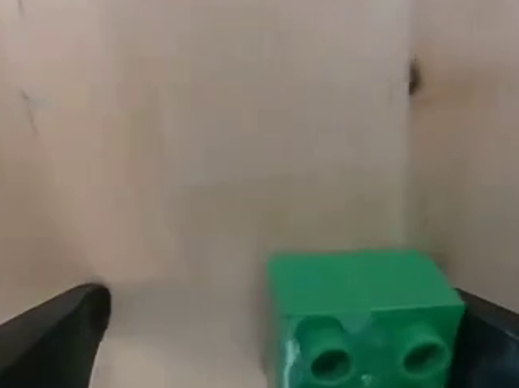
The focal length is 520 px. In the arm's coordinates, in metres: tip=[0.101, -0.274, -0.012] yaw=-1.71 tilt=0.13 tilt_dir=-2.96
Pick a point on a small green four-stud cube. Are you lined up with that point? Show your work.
Small green four-stud cube: at (361, 348)
Spot straight below the gripper: (267, 312)
Gap right in the picture ≈ 0.013 m
Gap up in the picture ≈ 0.006 m, after correcting for the viewing angle (in raw pixels, the point is below the landing spot)
Picture right, in the arm's axes = (cos(yaw), sin(yaw)) = (cos(-1.71), sin(-1.71)) = (-0.139, -0.990)
Picture up, in the arm's axes = (-sin(yaw), cos(yaw)) = (0.990, -0.139)
Move = gap right * picture right + gap up * picture up = 0.013 * (-0.139, -0.990) + 0.006 * (0.990, -0.139) = (0.004, -0.014) m
New position = tip + move = (0.101, -0.274) + (0.004, -0.014) = (0.105, -0.288) m
Distance to move = sqrt(0.004^2 + (-0.014)^2) = 0.015 m
Lined up (within 0.02 m)? 0.015 < 0.02, so yes
